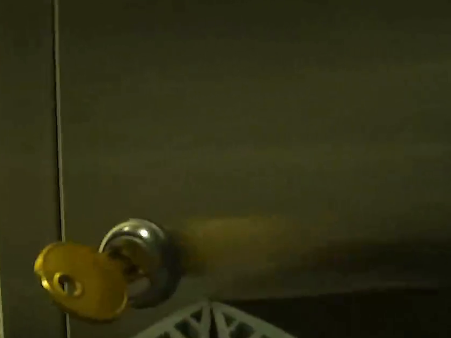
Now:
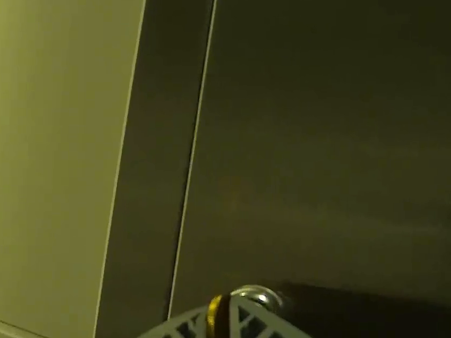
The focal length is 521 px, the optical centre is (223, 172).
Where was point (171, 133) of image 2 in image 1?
[33, 93]
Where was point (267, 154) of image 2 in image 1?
[118, 96]
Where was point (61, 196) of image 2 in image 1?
out of view
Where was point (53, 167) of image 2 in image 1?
out of view
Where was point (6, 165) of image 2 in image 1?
out of view
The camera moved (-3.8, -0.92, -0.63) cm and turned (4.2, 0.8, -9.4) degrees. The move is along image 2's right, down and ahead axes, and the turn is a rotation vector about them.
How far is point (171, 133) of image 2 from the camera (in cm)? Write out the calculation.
Same point in image 1: (33, 93)
Lens distortion: small
Corrected for the turn = (33, 93) rotated by (-4.2, -0.8, 9.4) degrees = (39, 101)
Disparity in x = 39 - 171 = -132 px
Pixels from centre = 39 - 223 = -184 px
Depth = (focal length · move right - pixels from centre · move ahead) / disparity = (521 · (-3.8) - (-184) · (-0.63)) / (-132) = (-1979.8 - 115.92) / (-132) = -2095.72 / (-132) = 15.9 cm
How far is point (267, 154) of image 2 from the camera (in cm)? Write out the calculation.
Same point in image 1: (118, 96)
Lens distortion: small
Corrected for the turn = (118, 96) rotated by (-4.2, -0.8, 9.4) degrees = (122, 118)
Disparity in x = 122 - 267 = -145 px
Pixels from centre = 122 - 223 = -101 px
Depth = (focal length · move right - pixels from centre · move ahead) / disparity = (521 · (-3.8) - (-101) · (-0.63)) / (-145) = (-1979.8 - 63.63) / (-145) = -2043.43 / (-145) = 14.1 cm
